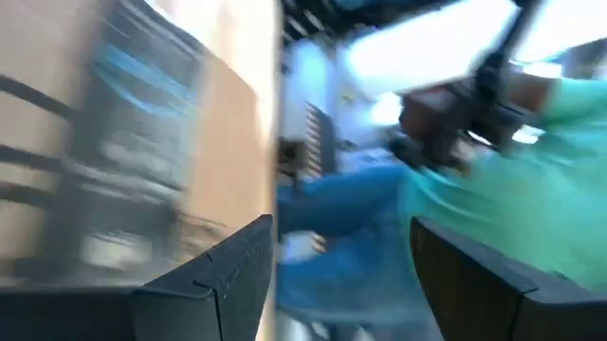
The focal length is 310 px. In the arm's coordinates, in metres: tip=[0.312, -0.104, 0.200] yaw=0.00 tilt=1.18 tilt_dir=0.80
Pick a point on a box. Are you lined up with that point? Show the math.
Box: at (115, 142)
Going straight down, the gripper lands at: (73, 258)
Offset right in the picture ≈ 0.006 m
Offset up in the picture ≈ 0.087 m
Picture right, in the arm's axes = (cos(yaw), sin(yaw)) = (cos(0.00), sin(0.00)) = (1.000, 0.000)
Picture up, in the arm's axes = (-sin(yaw), cos(yaw)) = (0.000, 1.000)
Move = offset right · picture right + offset up · picture up = 0.006 · (1.000, 0.000) + 0.087 · (0.000, 1.000) = (0.006, 0.087) m
Goal = tip + move = (0.312, -0.104) + (0.006, 0.087) = (0.318, -0.017) m
Length of the move = √(0.006² + 0.087²) = 0.087 m
Lined up (within 0.02 m)? 0.087 ≥ 0.02, so no
